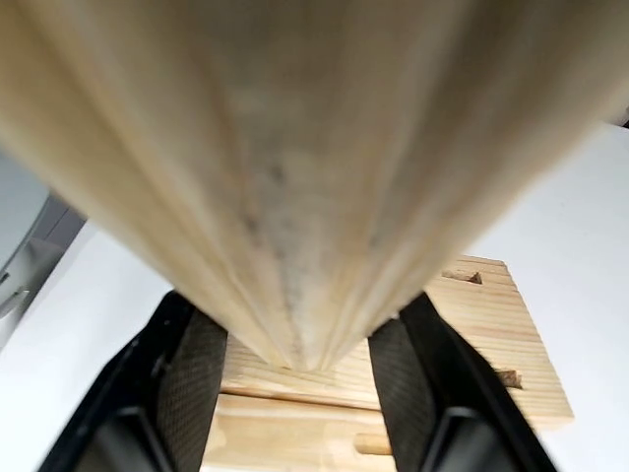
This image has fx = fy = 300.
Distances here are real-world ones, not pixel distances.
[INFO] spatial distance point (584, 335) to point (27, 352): 16.1 in
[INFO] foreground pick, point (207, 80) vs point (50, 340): point (207, 80)
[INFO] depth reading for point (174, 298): 2.8 in
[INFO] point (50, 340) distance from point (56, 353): 0.4 in
